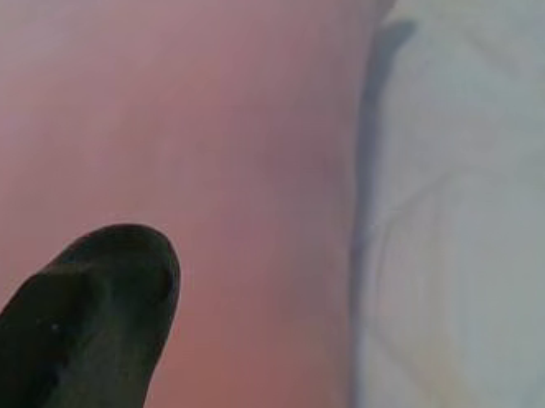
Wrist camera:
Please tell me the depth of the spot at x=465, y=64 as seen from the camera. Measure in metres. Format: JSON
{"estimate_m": 0.429}
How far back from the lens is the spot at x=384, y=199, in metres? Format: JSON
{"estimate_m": 0.362}
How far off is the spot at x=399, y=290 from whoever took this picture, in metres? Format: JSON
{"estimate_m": 0.319}
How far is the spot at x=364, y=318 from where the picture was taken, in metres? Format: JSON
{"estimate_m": 0.314}
